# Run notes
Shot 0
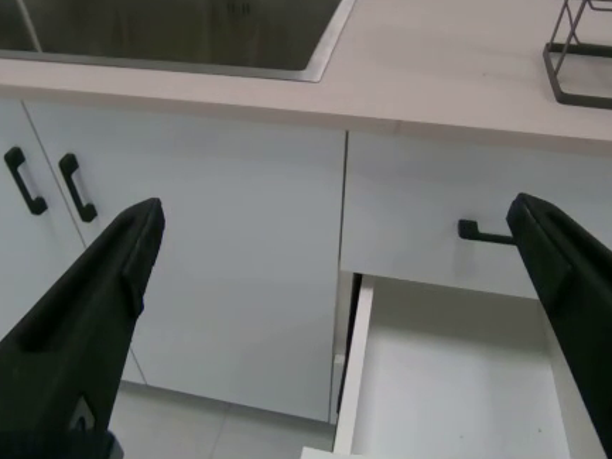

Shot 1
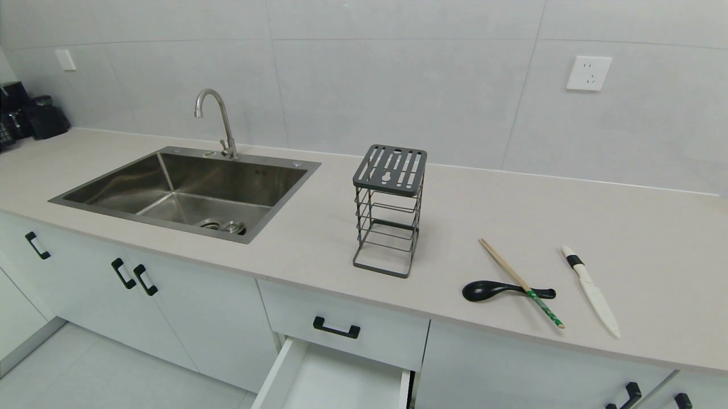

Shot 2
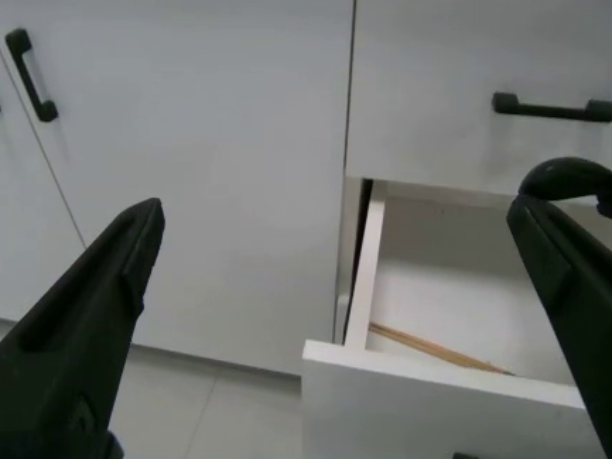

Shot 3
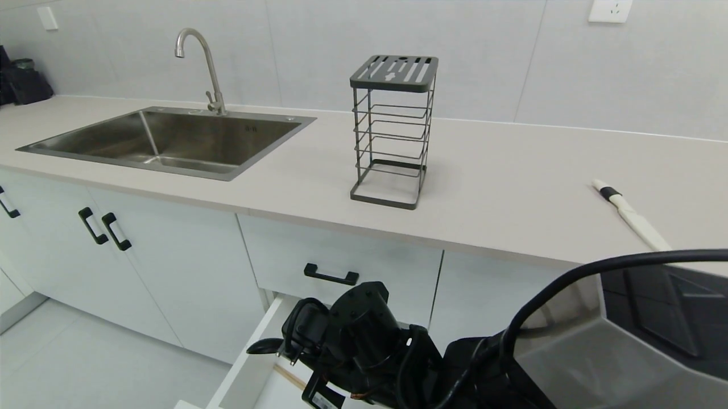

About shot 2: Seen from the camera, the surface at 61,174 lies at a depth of 60 cm.
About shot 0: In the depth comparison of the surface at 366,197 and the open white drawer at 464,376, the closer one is the surface at 366,197.
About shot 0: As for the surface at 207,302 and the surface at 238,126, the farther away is the surface at 207,302.
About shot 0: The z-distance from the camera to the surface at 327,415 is 86 cm.
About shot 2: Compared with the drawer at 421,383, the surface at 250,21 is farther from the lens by 9 cm.
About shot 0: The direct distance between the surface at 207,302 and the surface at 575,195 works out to 51 cm.
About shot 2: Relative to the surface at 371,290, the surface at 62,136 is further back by 11 cm.
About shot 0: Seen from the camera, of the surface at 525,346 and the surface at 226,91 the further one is the surface at 525,346.
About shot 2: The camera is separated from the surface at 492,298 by 61 cm.
